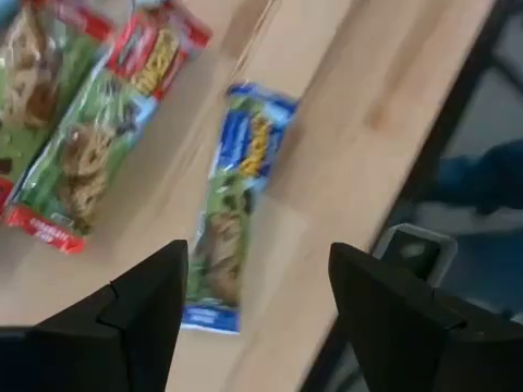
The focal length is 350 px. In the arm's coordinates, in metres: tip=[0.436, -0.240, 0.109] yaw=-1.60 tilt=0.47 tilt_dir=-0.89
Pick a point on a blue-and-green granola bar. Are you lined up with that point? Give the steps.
Blue-and-green granola bar: at (231, 207)
Going straight down, the gripper lands at: (198, 228)
Offset right in the image ≈ 0.016 m
Offset up in the image ≈ 0.011 m
Image right, in the arm's axes = (cos(yaw), sin(yaw)) = (cos(-1.60), sin(-1.60)) = (-0.029, -1.000)
Image up, in the arm's axes = (-sin(yaw), cos(yaw)) = (1.000, -0.029)
Move = offset right * image right + offset up * image up = 0.016 * (-0.029, -1.000) + 0.011 * (1.000, -0.029) = (0.011, -0.016) m
New position = tip + move = (0.436, -0.240) + (0.011, -0.016) = (0.447, -0.256) m
Length of the move = sqrt(0.011^2 + (-0.016)^2) = 0.019 m
Lined up (within 0.02 m)? 0.019 < 0.02, so yes
